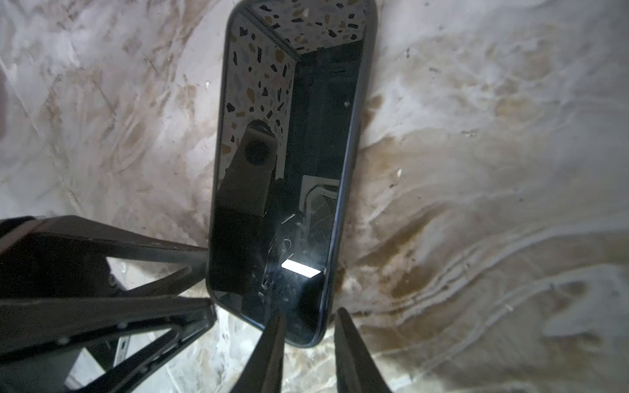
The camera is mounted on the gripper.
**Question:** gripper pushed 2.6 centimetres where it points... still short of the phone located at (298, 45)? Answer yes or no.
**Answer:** yes

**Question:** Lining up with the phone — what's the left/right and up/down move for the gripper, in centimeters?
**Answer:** I'd say 0.4 centimetres to the left and 10.0 centimetres up.

